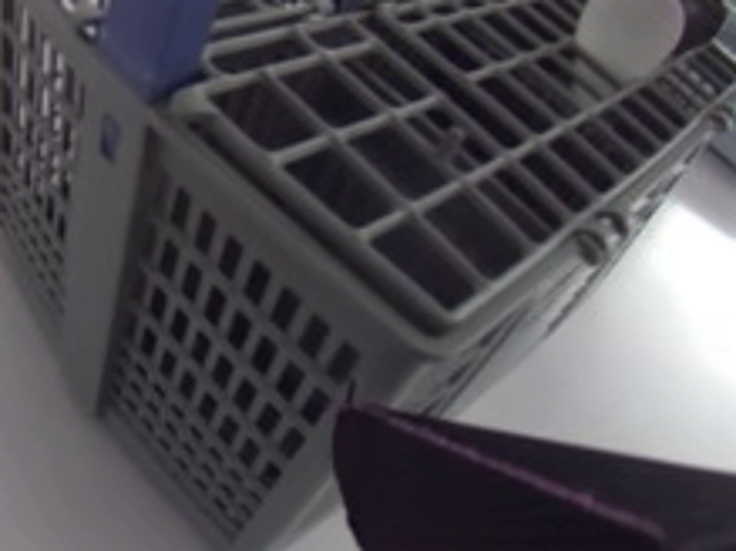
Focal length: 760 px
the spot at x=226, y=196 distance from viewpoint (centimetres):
13
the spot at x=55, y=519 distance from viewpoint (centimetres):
19
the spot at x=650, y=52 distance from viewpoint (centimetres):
20
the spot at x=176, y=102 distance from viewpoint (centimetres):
13
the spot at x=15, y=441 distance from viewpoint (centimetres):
20
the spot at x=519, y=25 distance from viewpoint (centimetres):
20
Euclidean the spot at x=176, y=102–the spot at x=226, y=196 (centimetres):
2
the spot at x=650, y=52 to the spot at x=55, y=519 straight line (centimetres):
21
